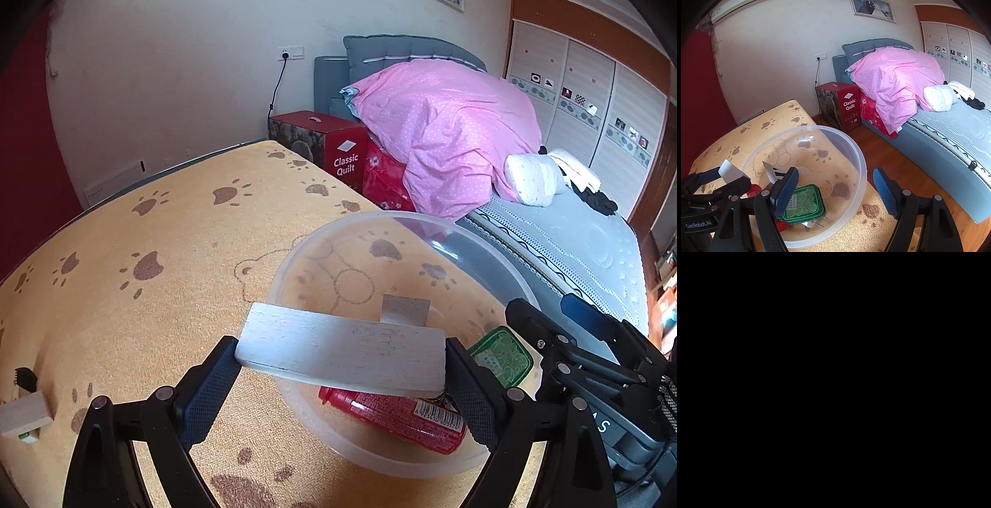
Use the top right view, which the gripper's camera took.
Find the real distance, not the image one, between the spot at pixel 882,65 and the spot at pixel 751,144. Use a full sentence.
The spot at pixel 882,65 and the spot at pixel 751,144 are 1106 mm apart.

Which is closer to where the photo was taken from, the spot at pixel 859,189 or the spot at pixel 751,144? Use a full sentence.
The nearer to the camera, of the spot at pixel 859,189 and the spot at pixel 751,144, is the spot at pixel 859,189.

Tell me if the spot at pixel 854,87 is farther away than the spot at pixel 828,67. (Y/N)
N

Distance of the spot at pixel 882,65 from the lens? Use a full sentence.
Measured from the camera, the spot at pixel 882,65 is 875 mm away.

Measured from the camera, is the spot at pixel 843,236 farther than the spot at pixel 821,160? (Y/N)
N

